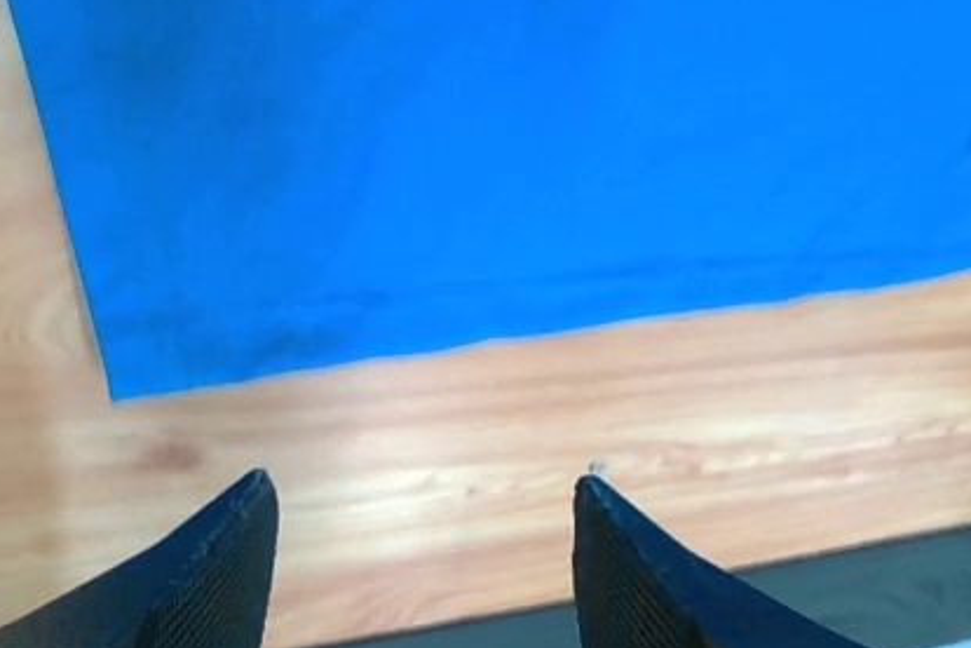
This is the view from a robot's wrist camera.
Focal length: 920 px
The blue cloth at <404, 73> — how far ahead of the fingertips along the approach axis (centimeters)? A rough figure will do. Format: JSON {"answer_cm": 10}
